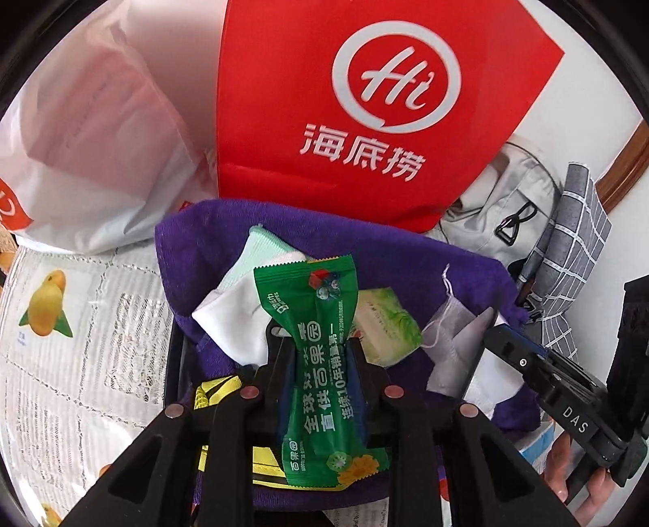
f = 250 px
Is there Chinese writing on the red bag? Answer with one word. Yes
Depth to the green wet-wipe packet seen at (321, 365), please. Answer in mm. approx. 111 mm
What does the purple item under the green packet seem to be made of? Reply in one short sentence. It seems to be made of soft, fuzzy towel fabric.
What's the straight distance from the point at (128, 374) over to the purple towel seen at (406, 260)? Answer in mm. approx. 256 mm
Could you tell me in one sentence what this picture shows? A black gripper reaches over a green snack packet lying on a purple towel, with a red bag, a white plastic bag and other cloth items around it.
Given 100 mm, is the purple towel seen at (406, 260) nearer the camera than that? no
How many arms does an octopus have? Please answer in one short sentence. An octopus has eight arms.
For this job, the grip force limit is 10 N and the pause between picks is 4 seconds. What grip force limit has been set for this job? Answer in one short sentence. The grip force limit is 10 N.
